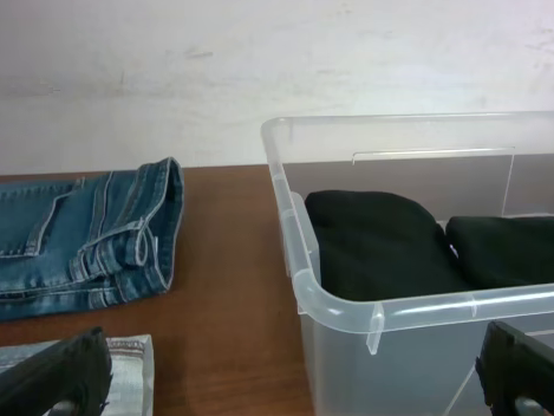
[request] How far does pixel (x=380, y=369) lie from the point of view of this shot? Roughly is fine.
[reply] approx. 0.19 m
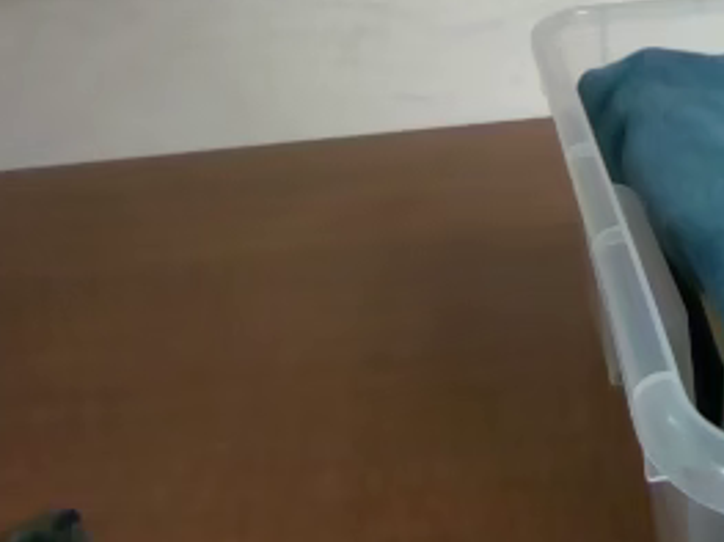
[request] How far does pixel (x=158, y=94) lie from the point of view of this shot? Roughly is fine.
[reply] approx. 0.64 m
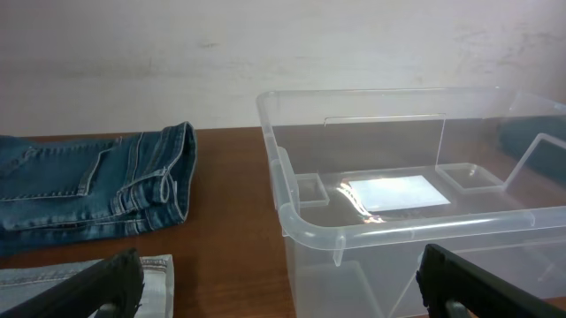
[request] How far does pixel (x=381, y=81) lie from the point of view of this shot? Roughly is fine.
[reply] approx. 0.64 m
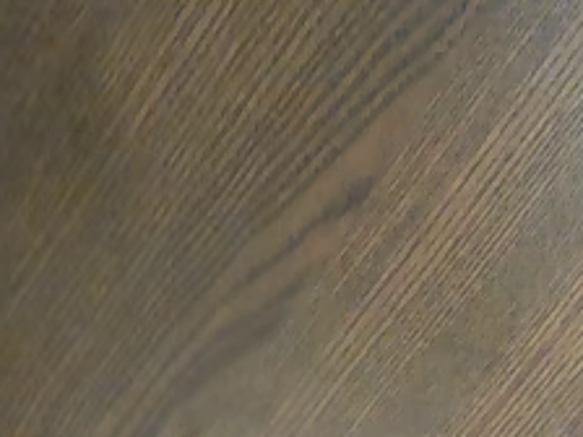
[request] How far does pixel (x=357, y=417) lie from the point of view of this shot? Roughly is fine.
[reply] approx. 0.27 m
